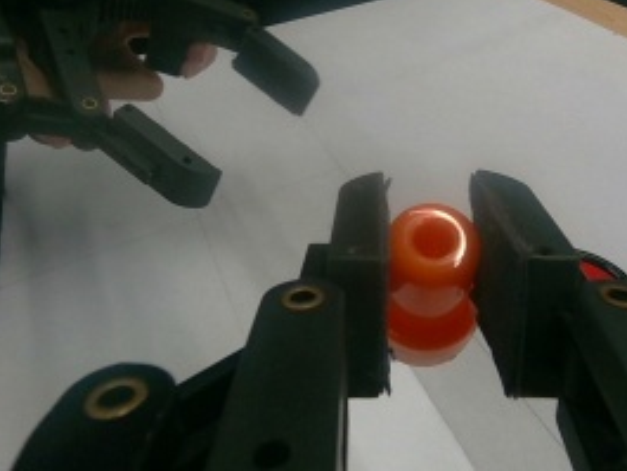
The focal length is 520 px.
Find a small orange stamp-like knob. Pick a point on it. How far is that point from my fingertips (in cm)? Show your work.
Where the fingertips would meet: at (425, 216), depth ≈ 11.2 cm
Small orange stamp-like knob: at (431, 233), depth ≈ 9.3 cm
Ahead = object depth - fingertip depth = 9.3 - 11.2 = -1.9 cm
Right of the fingertips ≈ 0.0 cm
Down from the fingertips ≈ 0.2 cm
Total distance = √(ahead² + right² + down²) = √((-1.9)² + 0.0² + 0.2²) = 1.9 cm
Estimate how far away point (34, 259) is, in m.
0.283
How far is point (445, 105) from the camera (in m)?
0.383
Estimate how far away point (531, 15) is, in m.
0.499
